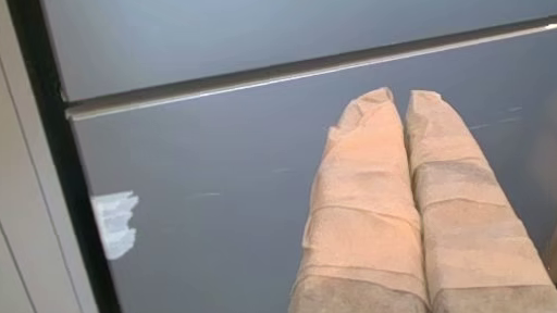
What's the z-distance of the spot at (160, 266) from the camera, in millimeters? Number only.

781

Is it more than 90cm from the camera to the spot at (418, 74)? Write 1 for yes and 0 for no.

0

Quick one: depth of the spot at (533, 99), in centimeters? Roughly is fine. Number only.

79

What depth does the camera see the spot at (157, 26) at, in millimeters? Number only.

581

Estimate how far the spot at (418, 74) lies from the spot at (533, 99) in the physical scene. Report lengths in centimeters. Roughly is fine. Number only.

18

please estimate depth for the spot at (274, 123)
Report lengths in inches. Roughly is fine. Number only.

27

